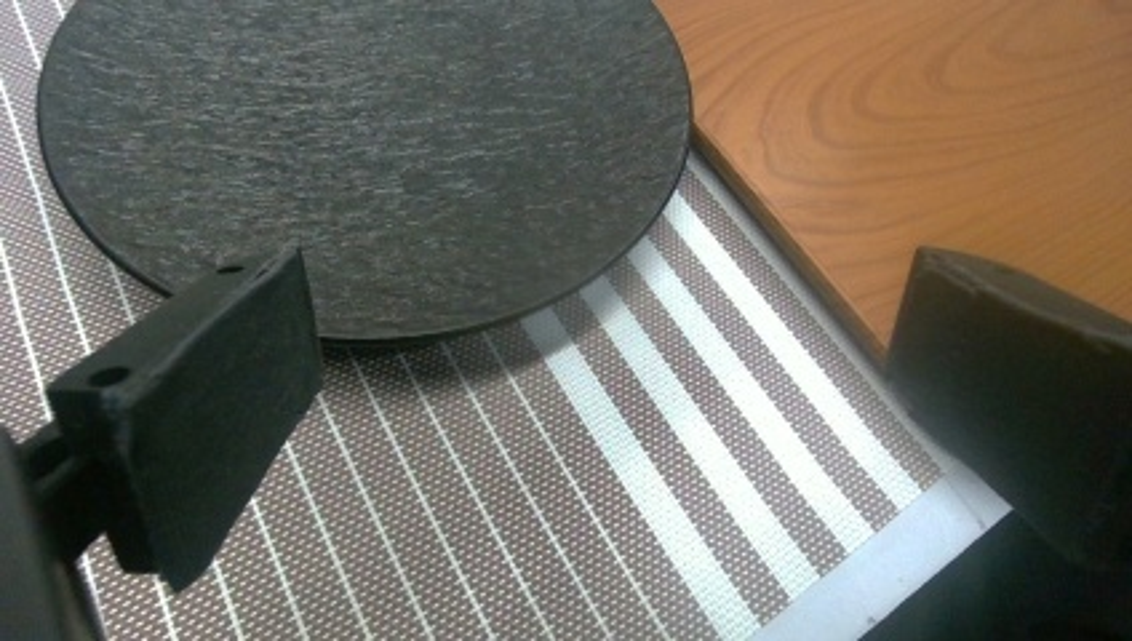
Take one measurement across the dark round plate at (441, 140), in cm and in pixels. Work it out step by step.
Actual size ~ 18.6 cm
Edge pixels: (52, 170), (679, 170)
Apparent size = 679 - 52 = 627 px
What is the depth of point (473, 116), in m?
0.207
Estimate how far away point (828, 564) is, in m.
0.164
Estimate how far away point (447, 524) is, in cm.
15.5
